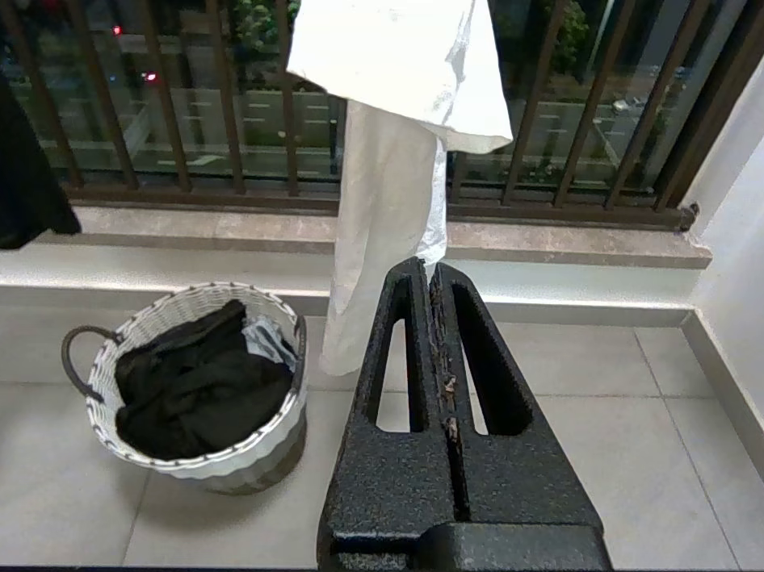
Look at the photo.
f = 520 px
[request] Pretend the robot grabs the dark loop handle and brings it to the laundry basket at (242, 469). Does the gripper carry it left or right in the frame?
a. right
b. left
[reply] a. right
[request] Is the laundry basket at (242, 469) less than 20 centimetres wide?
a. Yes
b. No
[reply] b. No
[request] Considering only the image's vertical axis, to reach the dark loop handle, which way does the laundry basket at (242, 469) need to move?
a. down
b. up
[reply] b. up
